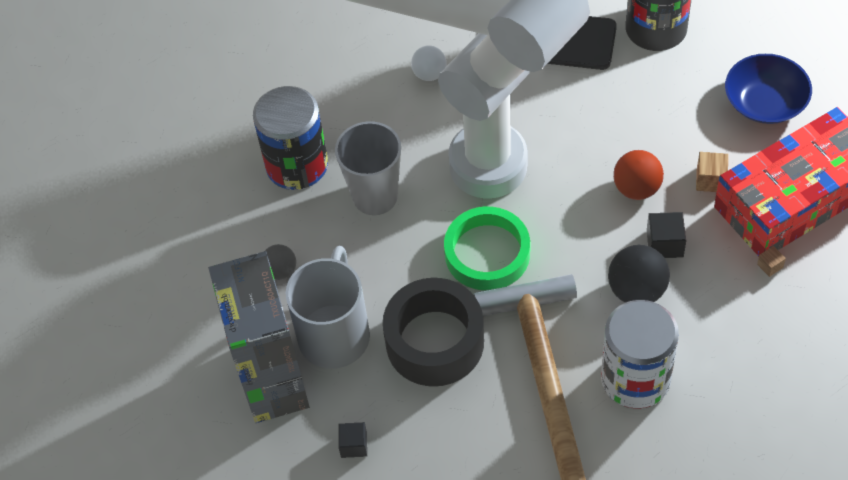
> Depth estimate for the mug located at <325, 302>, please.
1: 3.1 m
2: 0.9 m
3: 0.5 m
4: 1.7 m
4
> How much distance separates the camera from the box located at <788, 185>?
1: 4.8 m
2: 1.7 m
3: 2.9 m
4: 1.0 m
2
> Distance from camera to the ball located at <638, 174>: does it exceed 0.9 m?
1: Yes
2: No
1
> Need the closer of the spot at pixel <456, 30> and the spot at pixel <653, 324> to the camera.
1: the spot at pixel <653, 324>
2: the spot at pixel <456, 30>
1
